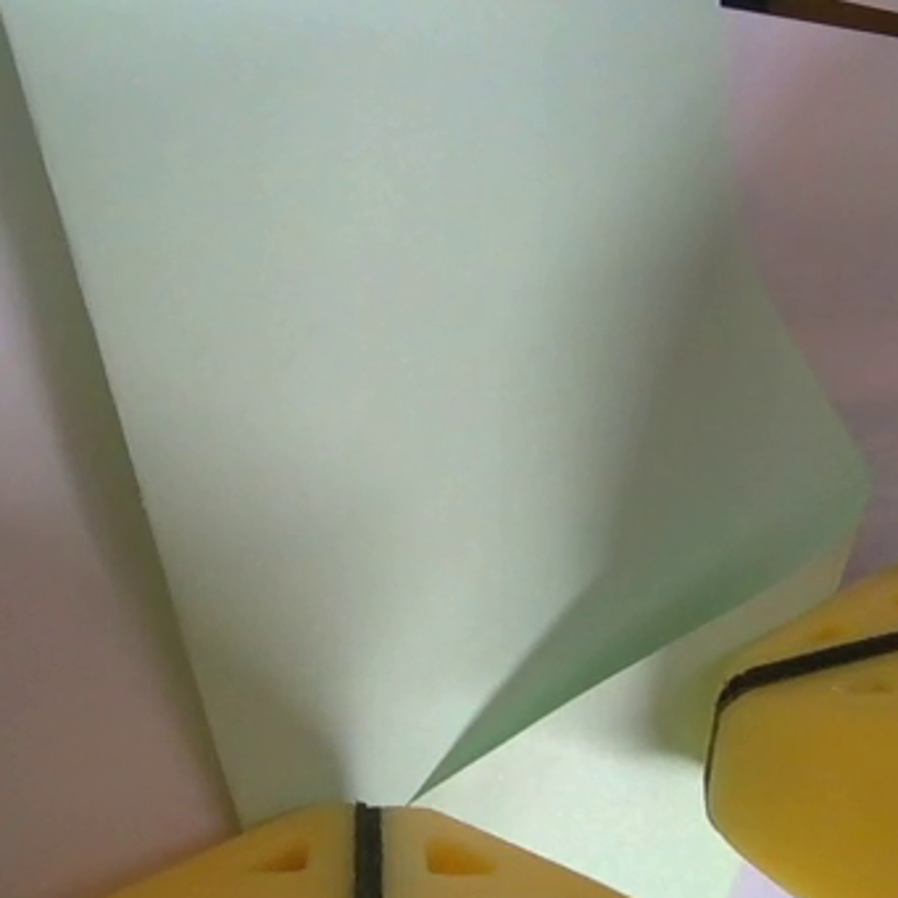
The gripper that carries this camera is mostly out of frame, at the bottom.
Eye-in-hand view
fingertip distance (the paper seen at 385,317) - 4.9 cm
